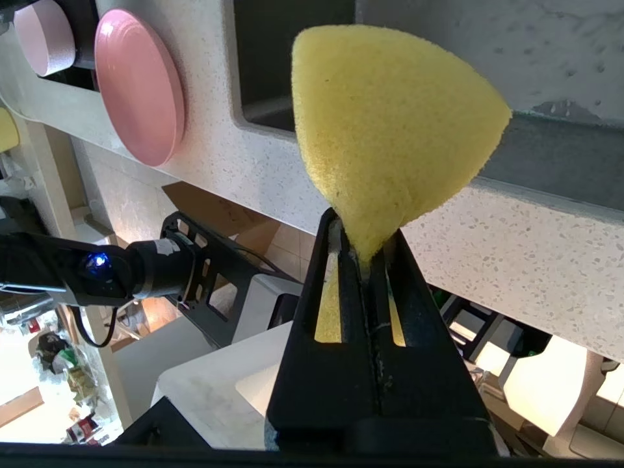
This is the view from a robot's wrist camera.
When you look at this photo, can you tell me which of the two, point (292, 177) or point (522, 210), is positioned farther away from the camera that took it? point (292, 177)
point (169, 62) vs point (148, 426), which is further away point (169, 62)
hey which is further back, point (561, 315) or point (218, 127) point (218, 127)
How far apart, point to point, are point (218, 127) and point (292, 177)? 130 millimetres
